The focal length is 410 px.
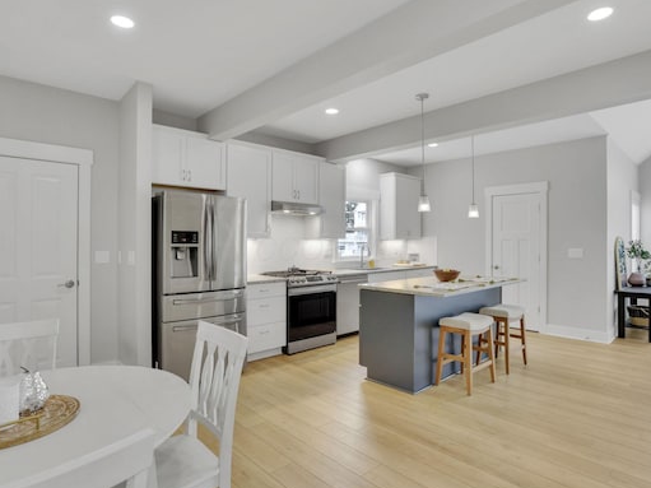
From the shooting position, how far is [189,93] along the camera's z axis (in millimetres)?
3834

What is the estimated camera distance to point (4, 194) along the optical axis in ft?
11.3

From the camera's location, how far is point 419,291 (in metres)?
3.38

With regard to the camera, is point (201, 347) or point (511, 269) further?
point (511, 269)

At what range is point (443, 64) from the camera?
10.4 ft

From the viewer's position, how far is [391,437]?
106 inches

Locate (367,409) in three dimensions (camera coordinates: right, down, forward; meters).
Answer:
(0.33, 1.30, 3.16)

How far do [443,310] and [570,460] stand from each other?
164 centimetres

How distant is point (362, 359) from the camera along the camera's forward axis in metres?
3.89

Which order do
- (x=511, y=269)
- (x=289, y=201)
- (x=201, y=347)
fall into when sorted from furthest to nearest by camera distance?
(x=511, y=269)
(x=289, y=201)
(x=201, y=347)

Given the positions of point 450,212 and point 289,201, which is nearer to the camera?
point 289,201

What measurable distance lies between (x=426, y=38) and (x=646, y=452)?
111 inches

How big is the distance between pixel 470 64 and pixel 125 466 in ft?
11.0

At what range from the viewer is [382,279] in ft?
19.1

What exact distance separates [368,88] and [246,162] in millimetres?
1670

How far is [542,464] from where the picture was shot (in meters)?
2.34

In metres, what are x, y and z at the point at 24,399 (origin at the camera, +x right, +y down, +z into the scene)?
(-0.99, 0.51, 1.37)

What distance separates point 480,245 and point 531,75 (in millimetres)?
3439

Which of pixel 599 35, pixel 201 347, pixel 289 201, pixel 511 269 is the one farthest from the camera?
pixel 511 269

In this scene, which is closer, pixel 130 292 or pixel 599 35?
pixel 599 35

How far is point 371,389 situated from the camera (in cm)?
360

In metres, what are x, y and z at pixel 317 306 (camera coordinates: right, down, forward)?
(-0.09, 0.76, 4.94)

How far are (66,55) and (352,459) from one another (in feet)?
11.4
